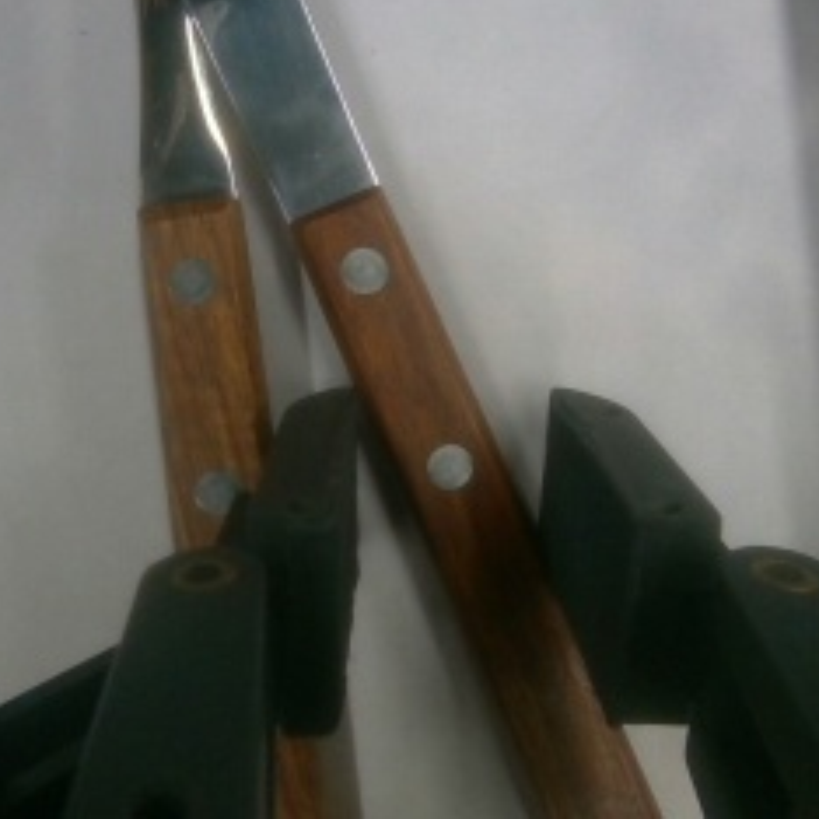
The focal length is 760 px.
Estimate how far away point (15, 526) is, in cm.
10.8
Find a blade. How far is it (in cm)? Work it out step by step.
Pixel: (309, 173)
Edge pixels: (231, 103), (322, 59)
Apparent size = √((322 − 231)² + (103 − 59)²) = 101 px
Physical size ≈ 1.3 cm
Depth = focal length × physical size / apparent size = 760 × 1.3 / 101 = 9.8 cm
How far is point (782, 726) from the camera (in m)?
0.05
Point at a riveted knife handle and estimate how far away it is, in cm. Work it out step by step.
Pixel: (582, 775)
Edge pixels: (431, 537), (521, 498)
Apparent size = √((521 − 431)² + (537 − 498)²) = 98 px
Physical size ≈ 1.3 cm
Depth = focal length × physical size / apparent size = 760 × 1.3 / 98 = 10.1 cm
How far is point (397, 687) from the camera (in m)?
0.11
